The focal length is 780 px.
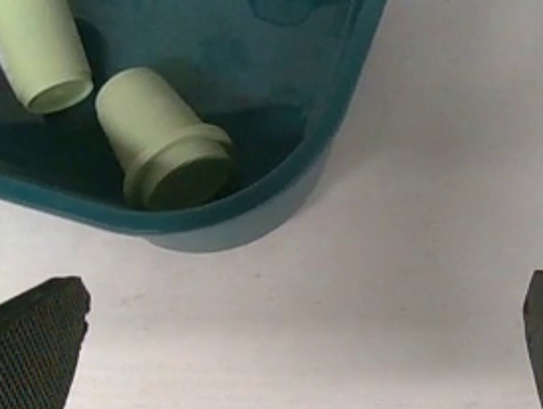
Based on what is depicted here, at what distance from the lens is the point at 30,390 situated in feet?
0.41

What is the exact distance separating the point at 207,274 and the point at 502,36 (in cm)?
13.2

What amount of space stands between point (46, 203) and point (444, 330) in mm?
124

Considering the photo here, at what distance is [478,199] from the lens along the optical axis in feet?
0.83

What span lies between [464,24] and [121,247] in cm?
14.2

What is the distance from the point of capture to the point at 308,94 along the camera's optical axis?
0.27 m

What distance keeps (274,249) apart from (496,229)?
7.2cm

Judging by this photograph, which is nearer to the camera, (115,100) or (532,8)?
(115,100)

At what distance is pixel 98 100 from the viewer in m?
0.25

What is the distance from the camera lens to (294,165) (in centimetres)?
19.3

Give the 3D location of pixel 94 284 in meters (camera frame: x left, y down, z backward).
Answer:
(0.058, 0.026, -0.257)

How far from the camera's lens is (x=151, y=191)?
233 millimetres

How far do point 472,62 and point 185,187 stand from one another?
0.11 m

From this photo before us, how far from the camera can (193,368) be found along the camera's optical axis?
0.24 metres

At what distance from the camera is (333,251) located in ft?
0.82

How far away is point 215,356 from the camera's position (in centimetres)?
24.5

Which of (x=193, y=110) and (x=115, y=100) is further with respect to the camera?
(x=193, y=110)

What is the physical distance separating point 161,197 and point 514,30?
13.7 centimetres

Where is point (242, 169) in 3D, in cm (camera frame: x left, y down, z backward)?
(0.9, -1.2, -26.0)

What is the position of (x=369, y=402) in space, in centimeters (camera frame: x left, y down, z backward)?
(-3.0, 6.0, -23.5)

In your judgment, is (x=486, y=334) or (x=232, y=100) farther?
(x=232, y=100)
